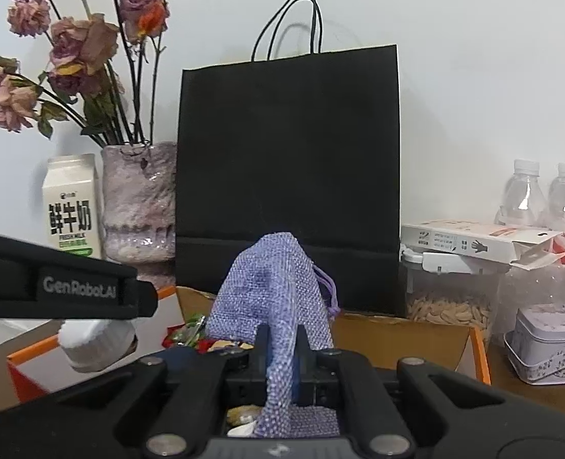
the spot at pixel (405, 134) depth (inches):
17.4
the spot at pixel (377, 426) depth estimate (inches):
2.3
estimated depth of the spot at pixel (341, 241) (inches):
14.5
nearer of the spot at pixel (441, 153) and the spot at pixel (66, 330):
spot at pixel (66, 330)
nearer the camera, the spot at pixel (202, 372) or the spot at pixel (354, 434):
spot at pixel (354, 434)
